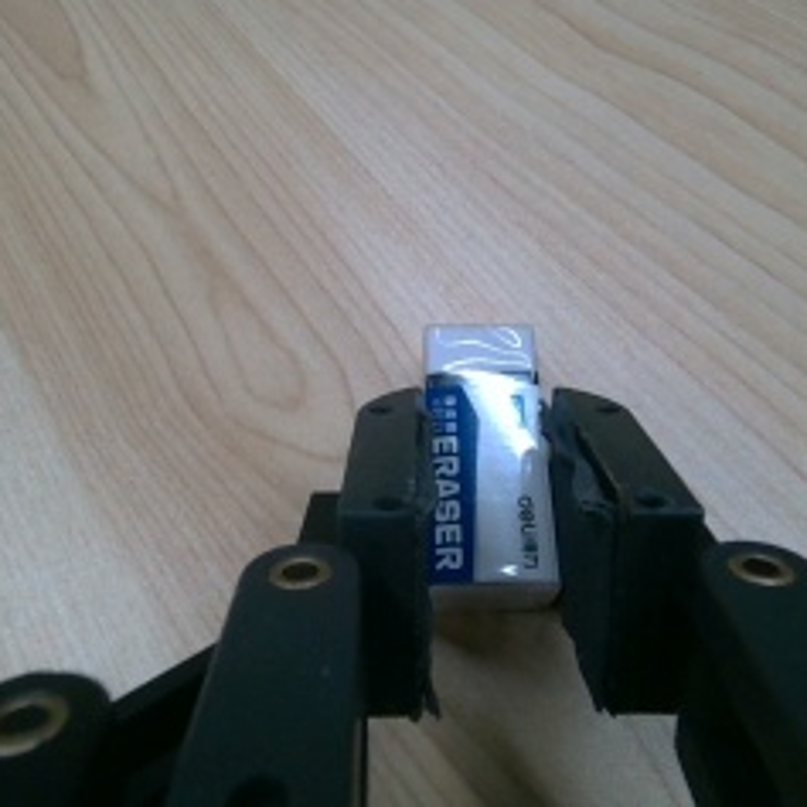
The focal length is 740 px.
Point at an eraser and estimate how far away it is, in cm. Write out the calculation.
Location: (488, 478)
Opposite edges: (489, 327), (494, 606)
Size in the image = sqrt((494 - 489)**2 + (606 - 327)**2) = 279 px
Real size ~ 3.5 cm
Depth = focal length * real size / size in the image = 740 * 3.5 / 279 = 9.3 cm
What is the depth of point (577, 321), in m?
0.13
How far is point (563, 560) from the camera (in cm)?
8.1
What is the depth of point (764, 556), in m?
0.07
